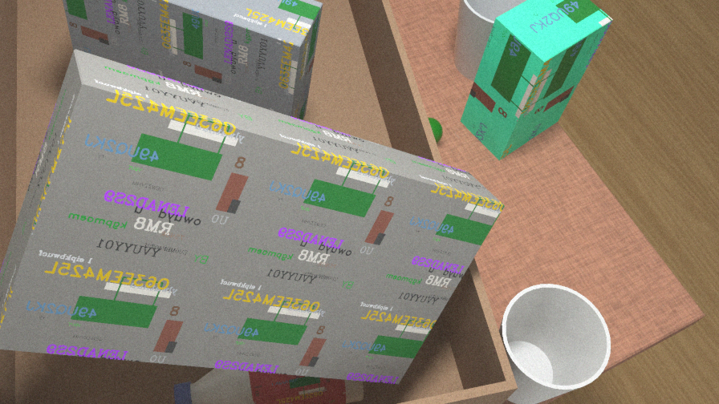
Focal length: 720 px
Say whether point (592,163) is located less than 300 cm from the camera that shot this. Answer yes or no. Yes.
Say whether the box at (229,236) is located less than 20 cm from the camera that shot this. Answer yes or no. No.
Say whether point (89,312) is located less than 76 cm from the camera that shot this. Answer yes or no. Yes.
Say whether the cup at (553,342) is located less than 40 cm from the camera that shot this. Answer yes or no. No.
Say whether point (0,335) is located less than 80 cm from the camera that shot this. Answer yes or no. Yes.
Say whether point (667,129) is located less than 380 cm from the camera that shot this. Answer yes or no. Yes.
